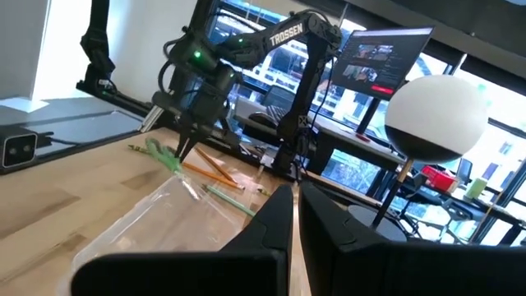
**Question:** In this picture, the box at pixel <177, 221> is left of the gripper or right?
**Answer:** left

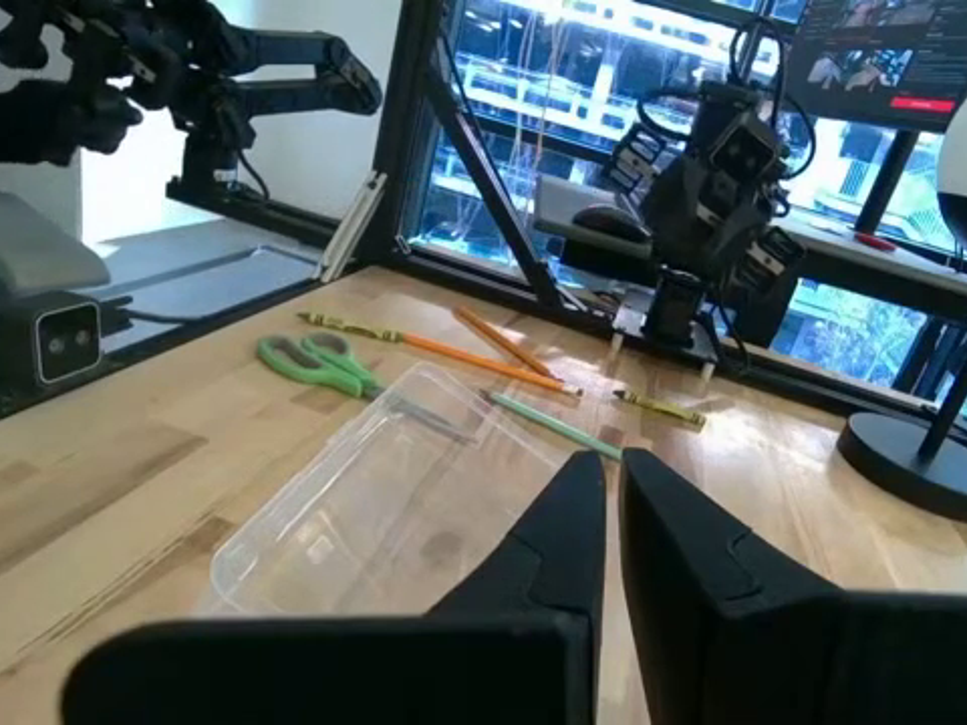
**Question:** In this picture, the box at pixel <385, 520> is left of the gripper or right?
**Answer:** left

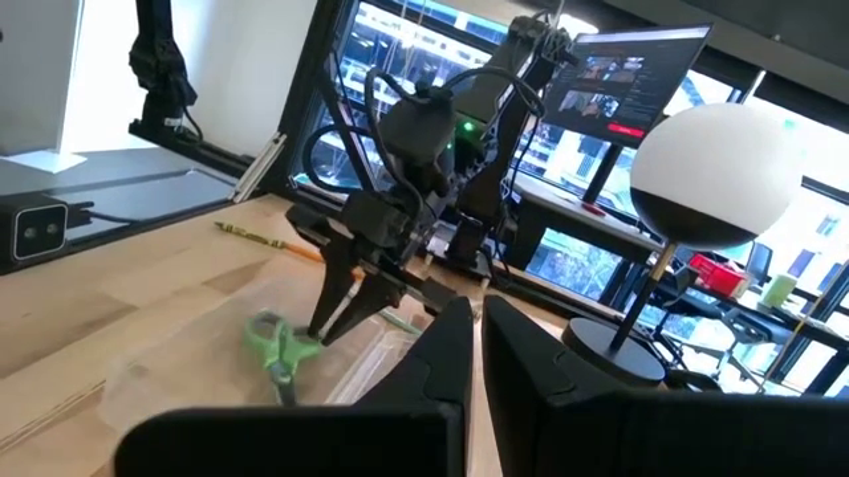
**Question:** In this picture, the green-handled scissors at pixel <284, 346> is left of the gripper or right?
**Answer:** left

